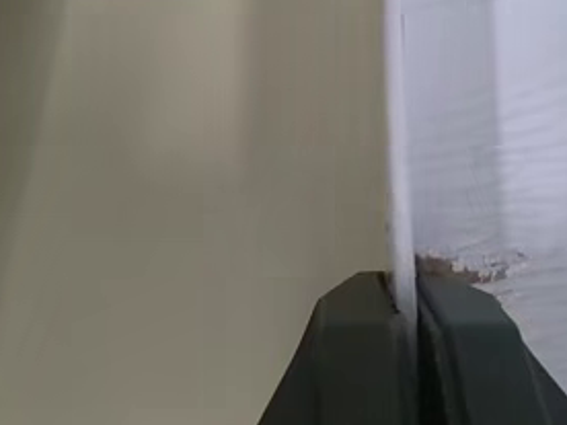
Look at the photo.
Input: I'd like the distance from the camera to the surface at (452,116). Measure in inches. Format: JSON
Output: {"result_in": 4.8}
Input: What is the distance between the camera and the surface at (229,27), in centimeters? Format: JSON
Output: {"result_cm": 14.0}
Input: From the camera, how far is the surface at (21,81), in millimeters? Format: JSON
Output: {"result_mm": 137}
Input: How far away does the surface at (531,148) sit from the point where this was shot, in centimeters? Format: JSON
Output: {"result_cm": 11.8}
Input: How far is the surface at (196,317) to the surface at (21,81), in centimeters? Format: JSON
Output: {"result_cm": 4.9}
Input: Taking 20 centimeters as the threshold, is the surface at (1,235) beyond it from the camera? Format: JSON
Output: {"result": false}
